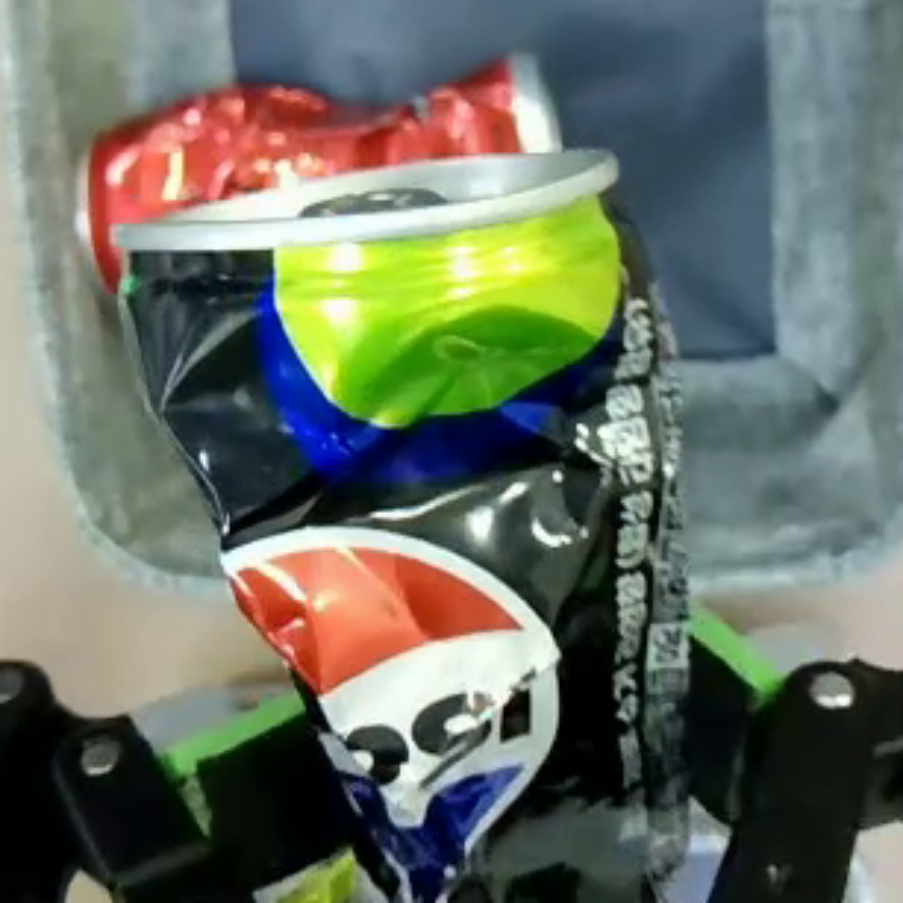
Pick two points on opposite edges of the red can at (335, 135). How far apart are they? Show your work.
Physical span ~ 12.6 cm
Edge pixels: (77, 219), (536, 71)
Span in the image = sqrt((536 - 77)**2 + (219 - 71)**2) = 482 px
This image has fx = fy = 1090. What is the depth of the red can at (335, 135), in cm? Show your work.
Depth = focal length * physical span / span in the image = 1090 * 12.6 / 482 = 28.5 cm
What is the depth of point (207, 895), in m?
0.08
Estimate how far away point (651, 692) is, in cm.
10.2
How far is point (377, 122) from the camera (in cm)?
26.9
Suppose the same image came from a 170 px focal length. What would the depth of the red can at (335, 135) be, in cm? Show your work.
Depth = focal length * physical span / span in the image = 170 * 12.6 / 482 = 4.4 cm
